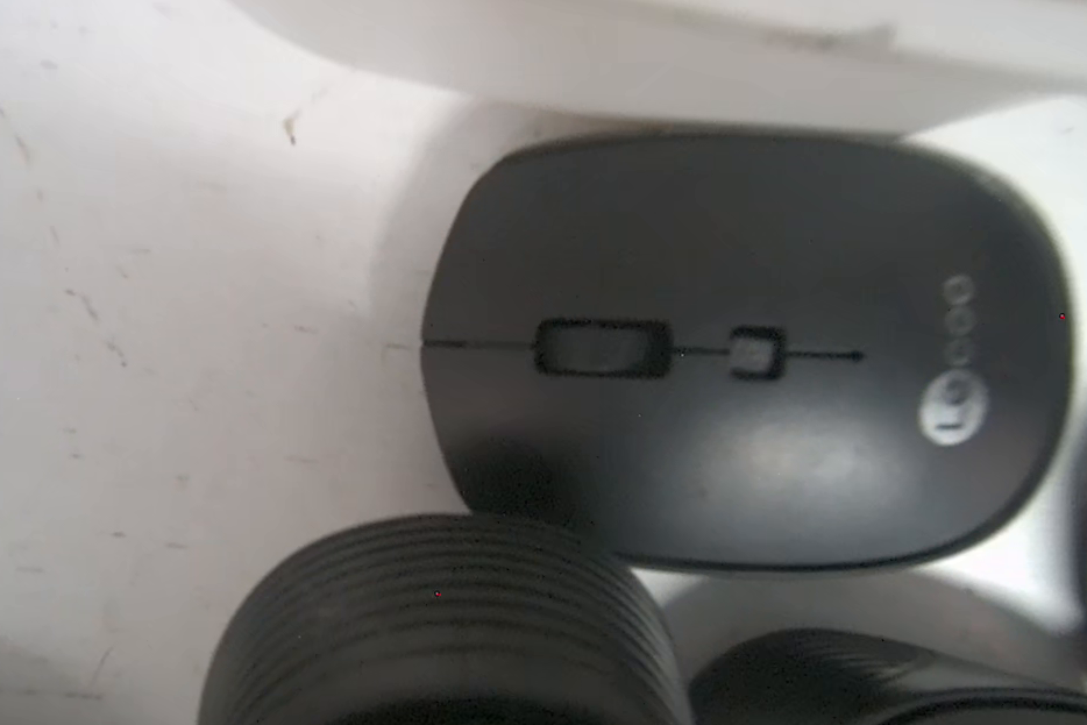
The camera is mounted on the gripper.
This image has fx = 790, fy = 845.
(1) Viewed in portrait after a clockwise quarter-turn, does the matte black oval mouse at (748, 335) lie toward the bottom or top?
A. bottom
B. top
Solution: A. bottom
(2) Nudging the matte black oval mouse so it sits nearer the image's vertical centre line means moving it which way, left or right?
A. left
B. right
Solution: A. left
